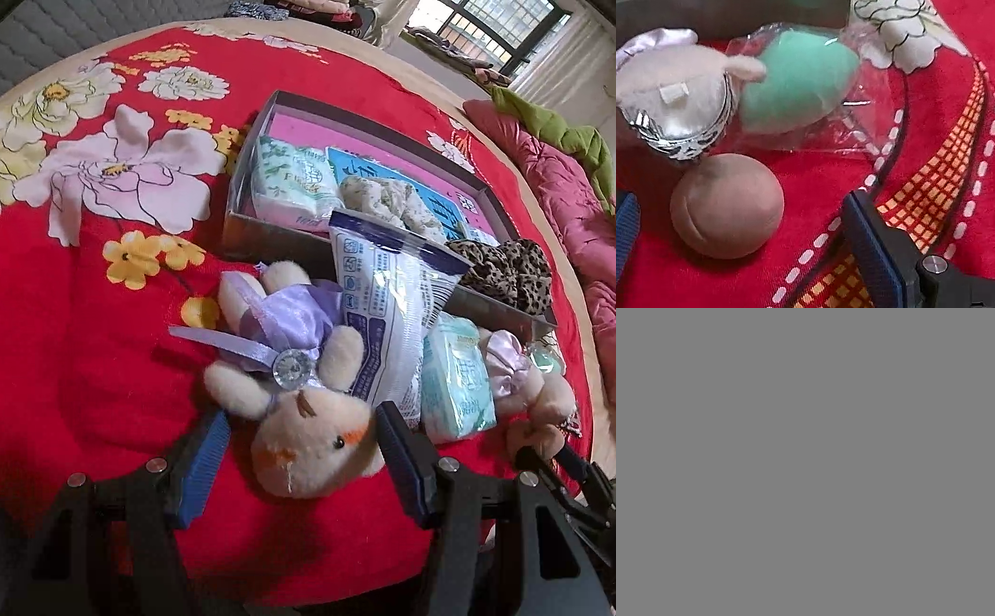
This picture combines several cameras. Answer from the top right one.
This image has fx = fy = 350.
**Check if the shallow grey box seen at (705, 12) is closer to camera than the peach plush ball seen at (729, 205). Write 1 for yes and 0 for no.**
0

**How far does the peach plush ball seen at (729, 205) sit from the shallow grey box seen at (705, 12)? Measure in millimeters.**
105 millimeters.

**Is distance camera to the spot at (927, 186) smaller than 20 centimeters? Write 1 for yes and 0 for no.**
1

